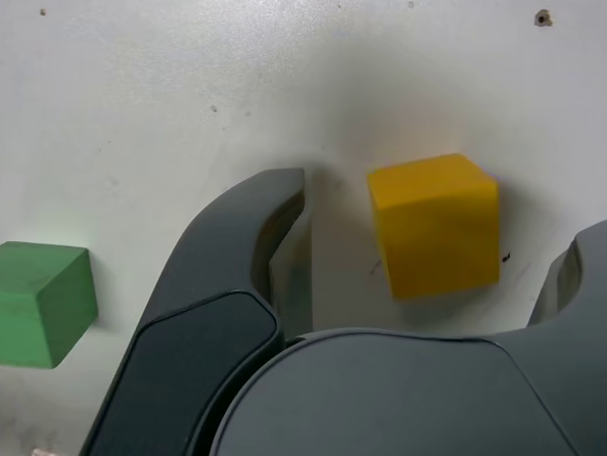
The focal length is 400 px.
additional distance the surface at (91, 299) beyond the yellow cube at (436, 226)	6.3 cm.
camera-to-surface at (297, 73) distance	14.9 cm.
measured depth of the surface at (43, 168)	17.0 cm.
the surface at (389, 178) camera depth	14.8 cm.
